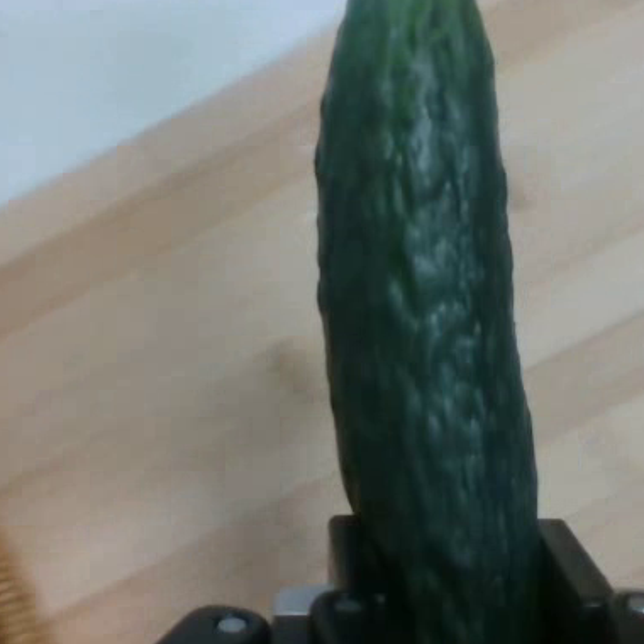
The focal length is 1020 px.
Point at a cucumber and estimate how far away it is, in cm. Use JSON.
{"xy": [433, 419], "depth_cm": 15.5}
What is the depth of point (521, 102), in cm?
35.8
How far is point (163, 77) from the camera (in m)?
0.37
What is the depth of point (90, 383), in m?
0.35
